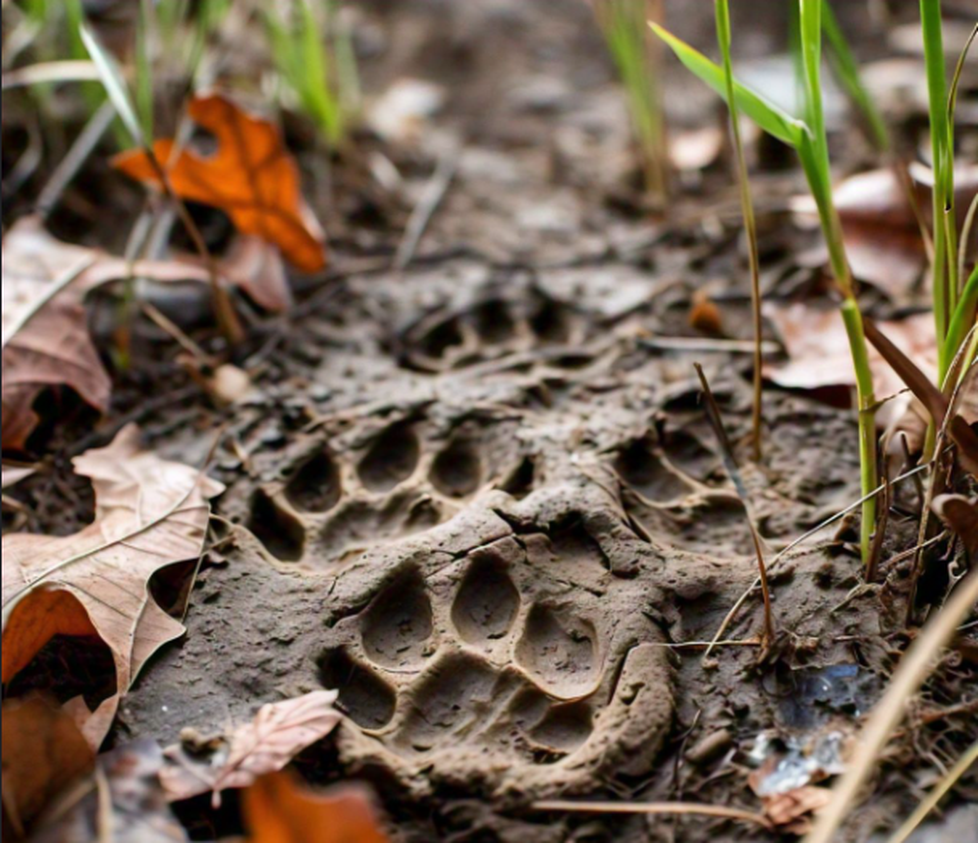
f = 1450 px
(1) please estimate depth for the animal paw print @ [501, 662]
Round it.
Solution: approx. 39 centimeters
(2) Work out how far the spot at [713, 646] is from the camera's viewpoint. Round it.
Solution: approx. 38 centimeters
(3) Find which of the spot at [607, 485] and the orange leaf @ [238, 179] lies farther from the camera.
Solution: the orange leaf @ [238, 179]
